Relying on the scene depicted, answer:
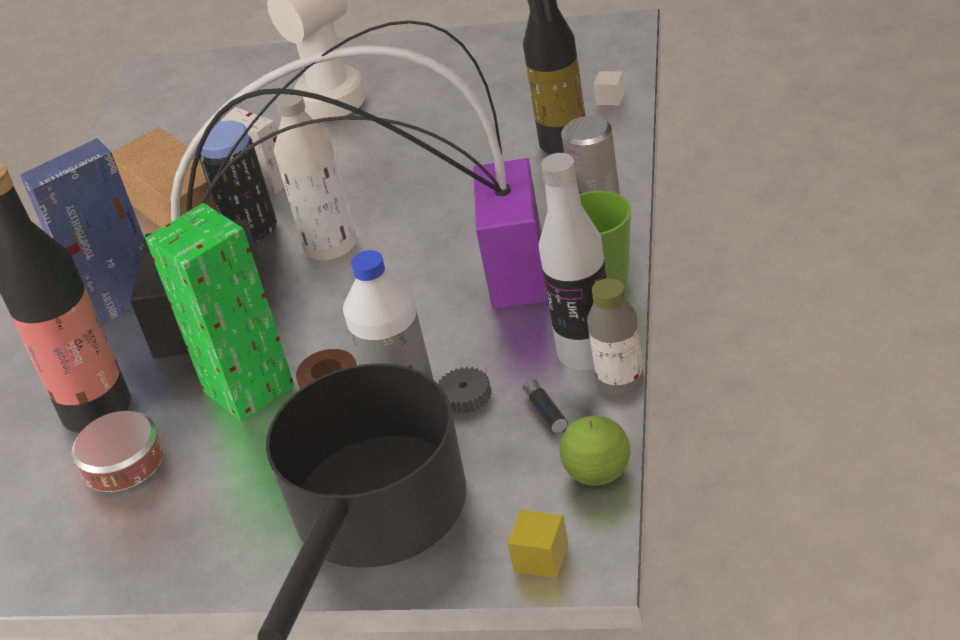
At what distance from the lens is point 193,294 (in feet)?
4.70

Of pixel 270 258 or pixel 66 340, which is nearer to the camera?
pixel 66 340

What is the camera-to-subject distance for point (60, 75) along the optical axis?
140.53 inches

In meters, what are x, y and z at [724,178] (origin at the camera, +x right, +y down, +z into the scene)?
(0.457, -0.265, 2.845)

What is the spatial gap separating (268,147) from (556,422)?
0.57 m

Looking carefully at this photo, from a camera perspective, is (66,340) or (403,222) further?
(403,222)

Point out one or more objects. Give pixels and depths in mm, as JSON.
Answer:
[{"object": "battery", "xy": [545, 406], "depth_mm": 1458}]

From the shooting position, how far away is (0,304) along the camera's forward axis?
5.770ft

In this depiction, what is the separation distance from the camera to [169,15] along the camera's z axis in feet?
12.18

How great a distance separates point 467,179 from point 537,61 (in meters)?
0.17

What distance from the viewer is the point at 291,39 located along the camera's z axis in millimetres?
1887

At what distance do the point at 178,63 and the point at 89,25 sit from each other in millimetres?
1741

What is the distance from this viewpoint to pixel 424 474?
131.8 cm

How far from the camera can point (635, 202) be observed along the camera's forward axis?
1.71 m

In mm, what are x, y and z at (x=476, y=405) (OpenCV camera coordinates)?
(-3, 84, 1494)

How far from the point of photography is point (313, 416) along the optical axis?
1.44 metres

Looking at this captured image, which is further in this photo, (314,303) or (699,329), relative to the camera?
(699,329)

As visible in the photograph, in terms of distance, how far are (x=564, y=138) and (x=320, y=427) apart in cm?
40.6
